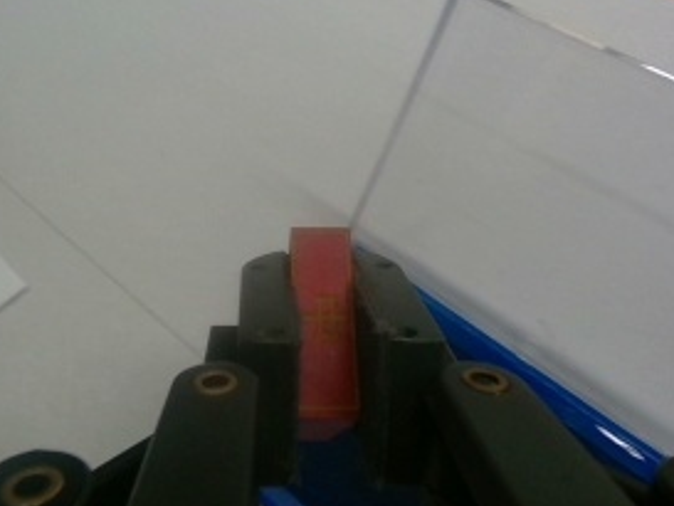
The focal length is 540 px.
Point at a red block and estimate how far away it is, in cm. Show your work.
Position in the image: (322, 248)
Edge pixels: (319, 229), (330, 438)
Size in pixels = √((330 - 319)² + (438 - 229)²) = 209 px
Actual size ≈ 3.9 cm
Depth = focal length × actual size / size in pixels = 540 × 3.9 / 209 = 10.1 cm
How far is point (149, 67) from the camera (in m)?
0.26
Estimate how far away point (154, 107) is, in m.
0.24
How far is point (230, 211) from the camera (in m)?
0.21
